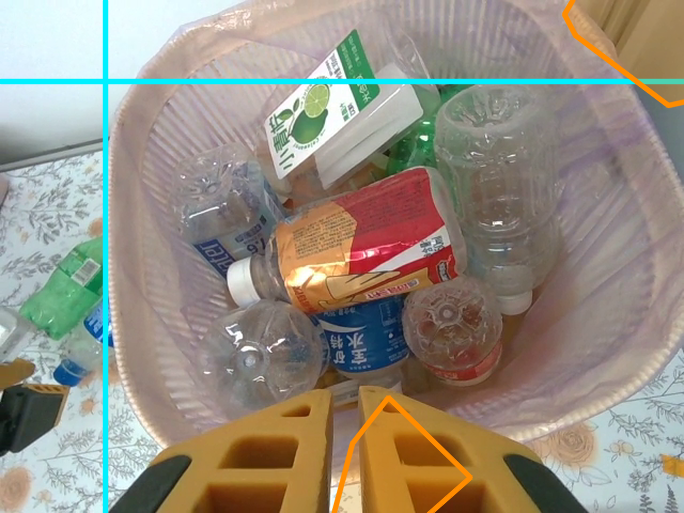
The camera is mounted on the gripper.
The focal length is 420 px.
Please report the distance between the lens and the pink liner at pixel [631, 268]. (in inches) about 6.9 inches
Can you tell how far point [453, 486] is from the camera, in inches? about 2.3 inches
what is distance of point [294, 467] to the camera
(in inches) about 2.4 inches
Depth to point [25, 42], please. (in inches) about 19.6 inches
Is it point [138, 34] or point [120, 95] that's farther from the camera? point [120, 95]
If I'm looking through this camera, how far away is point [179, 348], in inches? about 8.2 inches
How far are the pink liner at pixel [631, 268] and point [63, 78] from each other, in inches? about 26.2 inches
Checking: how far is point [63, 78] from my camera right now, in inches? about 21.8 inches
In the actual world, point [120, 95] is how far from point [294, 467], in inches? about 26.3 inches
